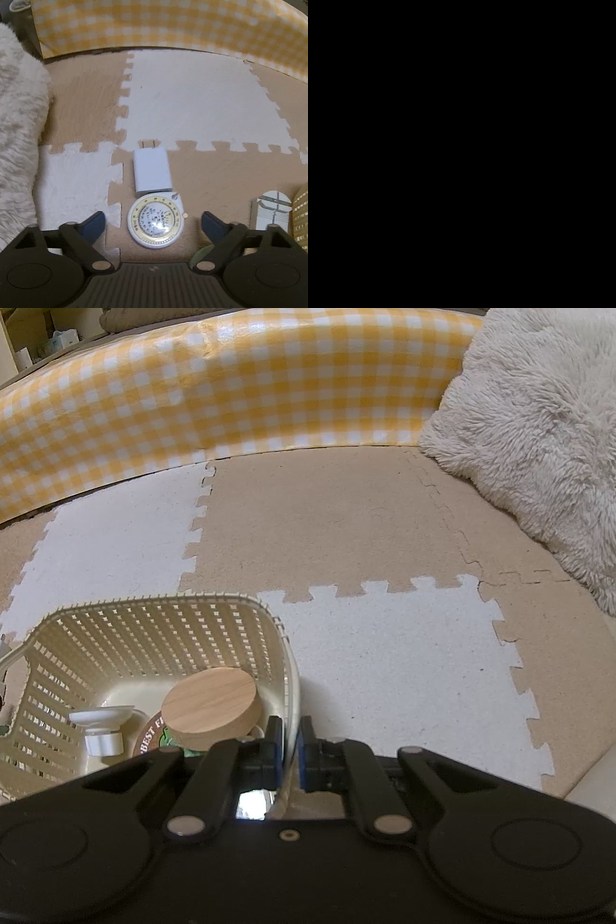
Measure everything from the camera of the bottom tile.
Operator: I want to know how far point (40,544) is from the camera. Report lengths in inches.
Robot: Approximately 16.7 in.
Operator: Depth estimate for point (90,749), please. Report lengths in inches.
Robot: Approximately 8.3 in.
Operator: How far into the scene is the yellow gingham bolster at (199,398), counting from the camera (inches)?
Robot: Approximately 15.5 in.
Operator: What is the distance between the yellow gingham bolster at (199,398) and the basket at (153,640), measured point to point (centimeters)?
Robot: Approximately 35.7 cm.
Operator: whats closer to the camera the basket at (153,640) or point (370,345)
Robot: The basket at (153,640).
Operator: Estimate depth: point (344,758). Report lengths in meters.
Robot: Approximately 0.085 m.
